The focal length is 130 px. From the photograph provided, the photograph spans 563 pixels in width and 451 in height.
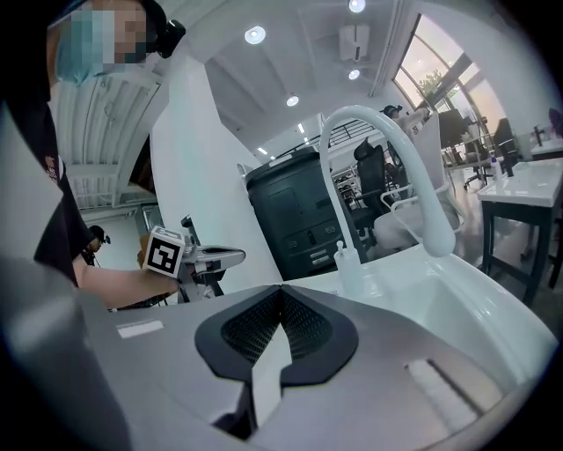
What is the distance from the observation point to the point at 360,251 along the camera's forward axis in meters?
0.74

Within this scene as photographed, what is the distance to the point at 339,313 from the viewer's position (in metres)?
0.06

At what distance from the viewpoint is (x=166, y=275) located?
17.4cm

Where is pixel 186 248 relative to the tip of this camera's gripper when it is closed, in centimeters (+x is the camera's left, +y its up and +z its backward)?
(15.4, 0.3, -8.5)

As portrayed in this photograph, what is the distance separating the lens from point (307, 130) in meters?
4.83

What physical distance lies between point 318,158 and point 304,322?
2.675 ft

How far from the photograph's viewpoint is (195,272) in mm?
207

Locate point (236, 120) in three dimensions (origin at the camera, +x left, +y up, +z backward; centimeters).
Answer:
(170.8, 366.5, -410.0)

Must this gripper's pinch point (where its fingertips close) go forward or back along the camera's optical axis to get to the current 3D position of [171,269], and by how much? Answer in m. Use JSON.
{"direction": "forward", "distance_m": 0.067}

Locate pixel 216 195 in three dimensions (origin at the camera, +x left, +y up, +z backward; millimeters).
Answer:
(283, 101, -535)

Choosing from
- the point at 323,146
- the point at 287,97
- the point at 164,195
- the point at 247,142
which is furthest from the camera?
the point at 247,142

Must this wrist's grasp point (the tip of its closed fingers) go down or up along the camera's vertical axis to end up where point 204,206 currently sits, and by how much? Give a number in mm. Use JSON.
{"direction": "up", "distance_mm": 110}

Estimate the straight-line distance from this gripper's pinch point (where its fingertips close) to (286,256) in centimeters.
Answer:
67.9

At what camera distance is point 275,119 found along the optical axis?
4433 mm

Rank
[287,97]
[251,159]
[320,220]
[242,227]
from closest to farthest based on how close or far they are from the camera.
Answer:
[242,227] → [320,220] → [251,159] → [287,97]

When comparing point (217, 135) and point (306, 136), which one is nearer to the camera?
point (217, 135)

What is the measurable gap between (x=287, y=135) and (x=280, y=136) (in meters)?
0.29

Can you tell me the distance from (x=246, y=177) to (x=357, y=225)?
108.9 cm

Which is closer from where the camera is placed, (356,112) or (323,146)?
(356,112)

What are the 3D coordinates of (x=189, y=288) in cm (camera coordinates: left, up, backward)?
(17.0, -12.7, -19.8)

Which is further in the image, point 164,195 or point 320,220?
point 164,195

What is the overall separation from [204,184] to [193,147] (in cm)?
21.1

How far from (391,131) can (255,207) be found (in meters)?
0.74

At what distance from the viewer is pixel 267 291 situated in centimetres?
9.2

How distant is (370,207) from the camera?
1.05 metres

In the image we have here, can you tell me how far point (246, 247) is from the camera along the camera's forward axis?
0.58 metres

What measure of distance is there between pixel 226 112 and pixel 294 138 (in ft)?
9.21
